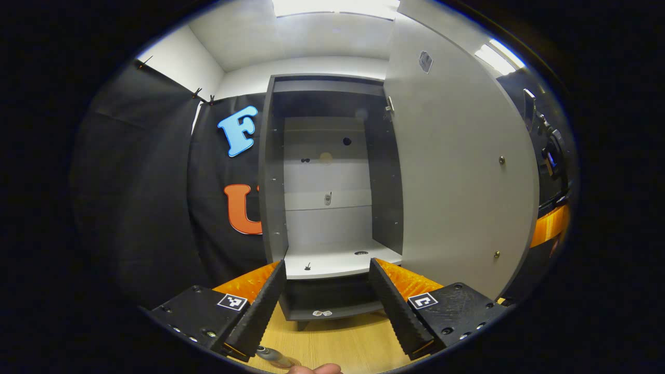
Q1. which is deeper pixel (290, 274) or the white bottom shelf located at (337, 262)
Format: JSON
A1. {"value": "white bottom shelf located at (337, 262)"}

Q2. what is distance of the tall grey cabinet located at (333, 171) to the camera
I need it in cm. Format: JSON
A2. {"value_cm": 67}

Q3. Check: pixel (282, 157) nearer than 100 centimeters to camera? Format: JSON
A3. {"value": true}

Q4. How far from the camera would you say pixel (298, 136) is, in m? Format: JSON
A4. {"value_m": 0.66}

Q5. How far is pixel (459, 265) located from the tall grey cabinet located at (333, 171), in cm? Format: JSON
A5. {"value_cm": 56}

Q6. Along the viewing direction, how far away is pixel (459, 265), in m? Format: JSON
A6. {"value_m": 0.20}

